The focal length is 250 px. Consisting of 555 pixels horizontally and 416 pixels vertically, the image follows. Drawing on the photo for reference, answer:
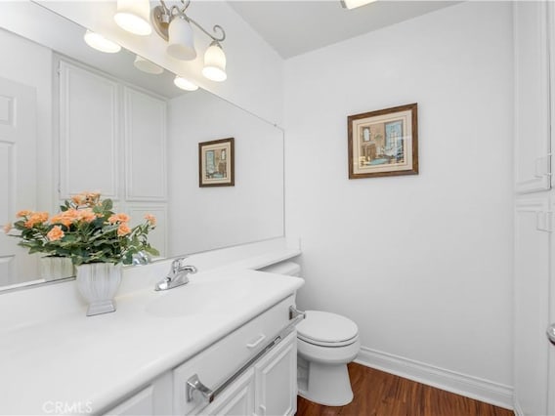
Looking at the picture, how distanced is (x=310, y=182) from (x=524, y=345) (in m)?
1.56

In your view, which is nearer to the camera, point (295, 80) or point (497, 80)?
point (497, 80)

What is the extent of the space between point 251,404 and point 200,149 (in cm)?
128

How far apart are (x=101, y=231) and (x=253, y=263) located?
0.94 meters

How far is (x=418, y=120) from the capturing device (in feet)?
5.43

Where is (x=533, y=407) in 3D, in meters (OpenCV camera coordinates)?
(1.12, 0.87, 1.06)

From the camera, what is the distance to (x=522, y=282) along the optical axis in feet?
3.90

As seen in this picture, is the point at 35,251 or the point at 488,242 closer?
the point at 35,251

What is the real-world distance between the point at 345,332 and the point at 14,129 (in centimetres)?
169

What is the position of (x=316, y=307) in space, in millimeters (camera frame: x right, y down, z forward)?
(318, 801, 2038)

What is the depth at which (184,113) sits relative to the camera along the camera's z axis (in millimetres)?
1401

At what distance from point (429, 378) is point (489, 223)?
3.50ft

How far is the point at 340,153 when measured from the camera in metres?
1.94

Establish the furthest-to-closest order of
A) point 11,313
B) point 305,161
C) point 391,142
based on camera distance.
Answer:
point 305,161 → point 391,142 → point 11,313

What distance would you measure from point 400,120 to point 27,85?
1.87 metres

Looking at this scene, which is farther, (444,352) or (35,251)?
(444,352)

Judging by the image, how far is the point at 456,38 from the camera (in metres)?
1.54

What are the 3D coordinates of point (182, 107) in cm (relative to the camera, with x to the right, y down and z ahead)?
(-51, -54, 139)

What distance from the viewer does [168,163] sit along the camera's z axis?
4.40 feet

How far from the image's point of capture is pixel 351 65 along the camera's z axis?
1895mm

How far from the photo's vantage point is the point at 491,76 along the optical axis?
1.44 metres

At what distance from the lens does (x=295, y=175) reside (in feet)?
7.05

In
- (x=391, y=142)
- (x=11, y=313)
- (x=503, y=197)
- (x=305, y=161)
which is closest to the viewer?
(x=11, y=313)
